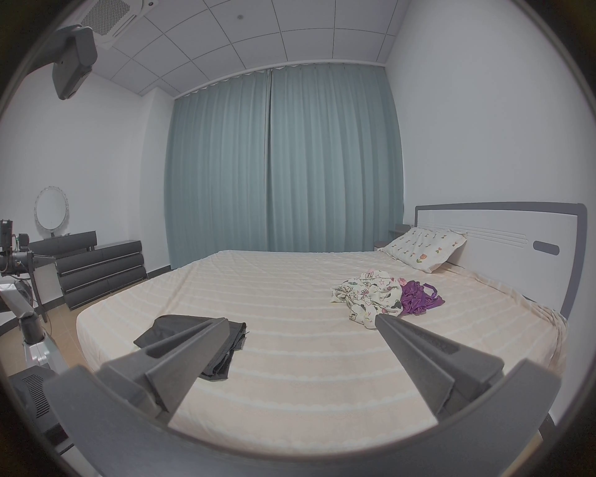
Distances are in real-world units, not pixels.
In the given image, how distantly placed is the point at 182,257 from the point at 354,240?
2448 mm

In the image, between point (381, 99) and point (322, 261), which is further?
point (381, 99)

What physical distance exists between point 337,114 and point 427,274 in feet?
6.311

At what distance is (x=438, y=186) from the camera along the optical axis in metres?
1.063

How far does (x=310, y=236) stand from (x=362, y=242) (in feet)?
2.015

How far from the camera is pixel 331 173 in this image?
1729mm

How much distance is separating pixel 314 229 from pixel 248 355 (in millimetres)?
1565

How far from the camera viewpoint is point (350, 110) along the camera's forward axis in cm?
157.8

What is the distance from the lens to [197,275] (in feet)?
2.986

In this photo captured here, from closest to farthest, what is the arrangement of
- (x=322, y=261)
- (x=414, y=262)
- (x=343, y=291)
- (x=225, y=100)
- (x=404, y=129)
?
(x=343, y=291) → (x=414, y=262) → (x=322, y=261) → (x=404, y=129) → (x=225, y=100)

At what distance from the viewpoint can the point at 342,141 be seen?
1.659m

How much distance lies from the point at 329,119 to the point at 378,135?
61.9cm

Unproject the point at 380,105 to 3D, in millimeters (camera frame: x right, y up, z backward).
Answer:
(1043, 1684, -1522)

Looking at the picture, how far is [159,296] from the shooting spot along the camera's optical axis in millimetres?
605

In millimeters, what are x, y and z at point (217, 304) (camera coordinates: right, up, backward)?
(-343, -276, -612)

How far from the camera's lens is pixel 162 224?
1.993 meters

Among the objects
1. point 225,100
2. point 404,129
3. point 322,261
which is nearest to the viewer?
point 322,261

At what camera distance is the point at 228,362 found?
32.1 centimetres

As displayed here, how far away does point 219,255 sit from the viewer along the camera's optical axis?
4.780 ft

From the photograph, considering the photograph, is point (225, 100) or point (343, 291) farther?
point (225, 100)

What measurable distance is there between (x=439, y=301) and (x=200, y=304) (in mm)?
1006

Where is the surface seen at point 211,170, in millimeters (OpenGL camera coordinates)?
(-1152, 918, -1883)

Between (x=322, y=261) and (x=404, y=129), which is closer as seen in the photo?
(x=322, y=261)
